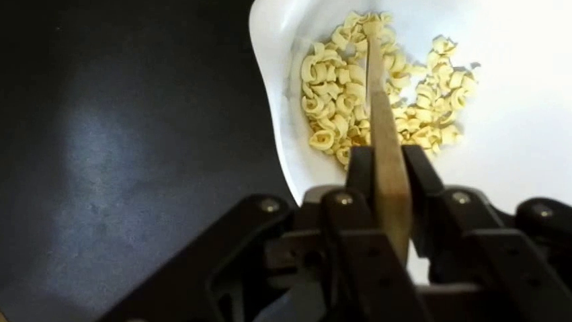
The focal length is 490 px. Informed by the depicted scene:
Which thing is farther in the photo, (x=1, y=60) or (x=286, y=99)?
(x=1, y=60)

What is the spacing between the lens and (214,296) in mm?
98

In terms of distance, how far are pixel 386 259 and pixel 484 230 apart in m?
0.028

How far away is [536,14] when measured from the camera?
0.401m

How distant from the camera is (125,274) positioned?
0.482m

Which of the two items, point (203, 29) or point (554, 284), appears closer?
point (554, 284)

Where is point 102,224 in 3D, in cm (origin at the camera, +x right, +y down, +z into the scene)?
(-16.9, 5.9, 46.3)

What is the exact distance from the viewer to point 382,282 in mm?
91

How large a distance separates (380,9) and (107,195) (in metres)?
0.307

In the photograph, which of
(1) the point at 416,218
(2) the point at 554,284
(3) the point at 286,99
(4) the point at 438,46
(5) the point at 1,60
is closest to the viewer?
(2) the point at 554,284

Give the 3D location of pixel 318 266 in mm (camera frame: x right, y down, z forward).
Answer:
(7, 23, 110)

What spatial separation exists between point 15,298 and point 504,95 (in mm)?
488

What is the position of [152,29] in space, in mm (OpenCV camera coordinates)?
(-116, -114, 425)

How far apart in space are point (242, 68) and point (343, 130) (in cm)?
10.9

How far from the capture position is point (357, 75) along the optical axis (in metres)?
0.448

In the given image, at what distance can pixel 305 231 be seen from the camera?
123 millimetres

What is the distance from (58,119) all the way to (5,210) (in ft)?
0.306

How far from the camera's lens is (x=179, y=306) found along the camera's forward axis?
0.301 ft

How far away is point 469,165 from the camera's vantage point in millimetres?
472

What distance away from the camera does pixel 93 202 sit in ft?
1.494

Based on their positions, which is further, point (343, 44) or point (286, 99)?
point (343, 44)

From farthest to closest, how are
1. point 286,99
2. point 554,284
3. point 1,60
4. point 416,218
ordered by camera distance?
point 1,60 > point 286,99 > point 416,218 > point 554,284
